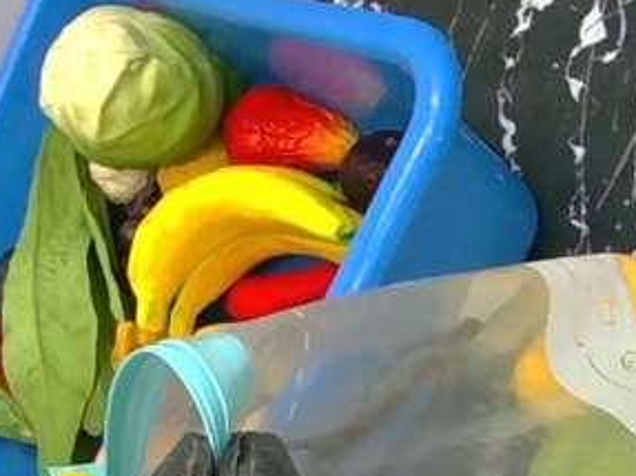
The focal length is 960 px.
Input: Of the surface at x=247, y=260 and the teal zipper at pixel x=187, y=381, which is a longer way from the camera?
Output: the surface at x=247, y=260
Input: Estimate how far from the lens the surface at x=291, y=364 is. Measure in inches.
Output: approx. 6.7 in
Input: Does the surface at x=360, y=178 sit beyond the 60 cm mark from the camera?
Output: nope
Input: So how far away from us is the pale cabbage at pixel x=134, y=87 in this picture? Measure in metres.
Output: approx. 0.504 m
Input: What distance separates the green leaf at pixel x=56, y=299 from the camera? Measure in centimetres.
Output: approx. 54.5 cm
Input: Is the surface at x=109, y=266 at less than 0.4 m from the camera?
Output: nope
